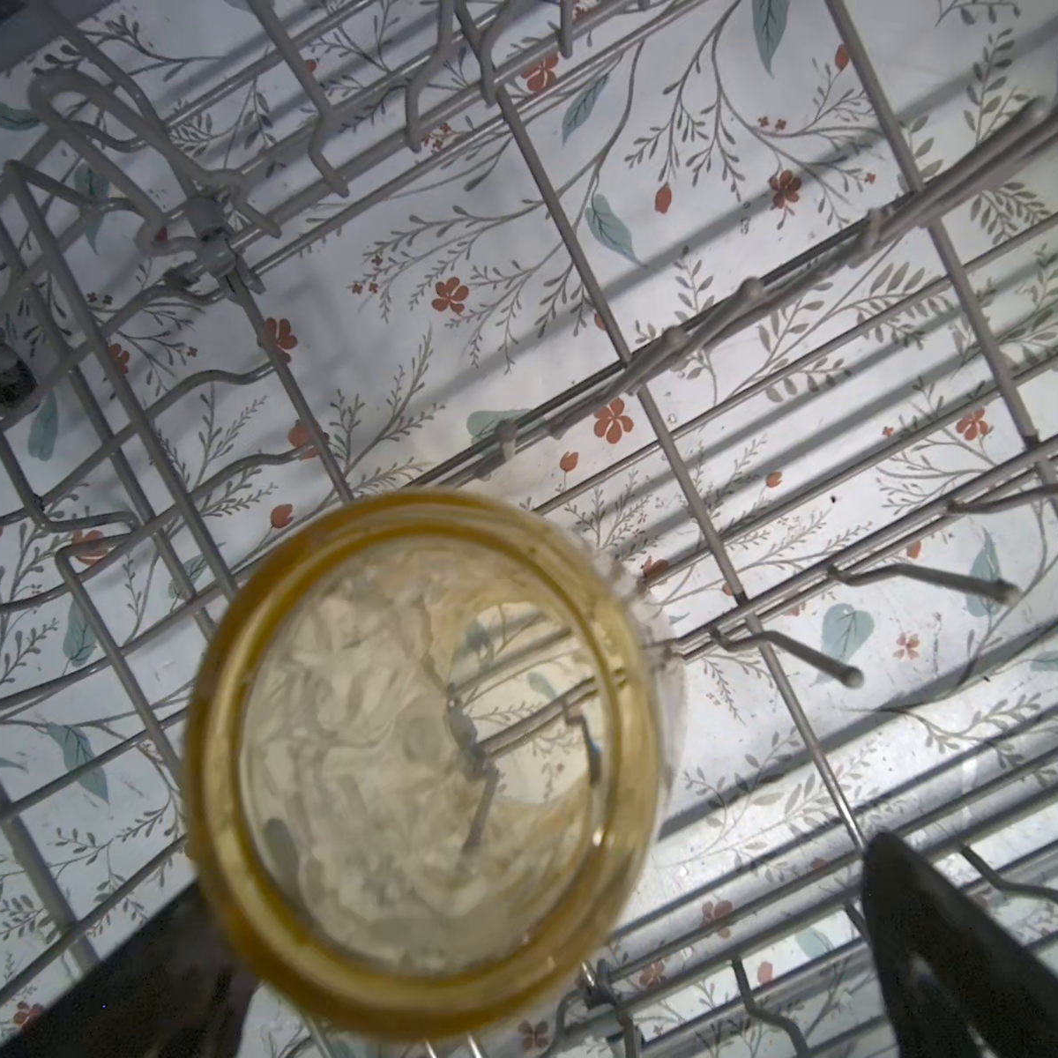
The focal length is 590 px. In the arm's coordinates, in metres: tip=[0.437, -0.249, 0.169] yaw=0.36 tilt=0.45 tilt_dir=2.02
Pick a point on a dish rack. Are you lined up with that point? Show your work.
Dish rack: at (698, 945)
Spot straight below the gripper: (566, 863)
Error right in the image ≈ 0.048 m
Error up in the image ≈ -0.117 m
Image right, in the arm's axes = (cos(yaw), sin(yaw)) = (cos(0.36), sin(0.36)) = (0.936, 0.352)
Image up, in the arm's axes = (-sin(yaw), cos(yaw)) = (-0.352, 0.936)
Move = error right × image right + error up × image up = 0.048 × (0.936, 0.352) + (-0.117) × (-0.352, 0.936) = (0.086, -0.093) m
New position = tip + move = (0.437, -0.249) + (0.086, -0.093) = (0.523, -0.342) m
Distance to move = √(0.086² + (-0.093)²) = 0.127 m
Lined up (within 0.02 m)? 0.127 ≥ 0.02, so no
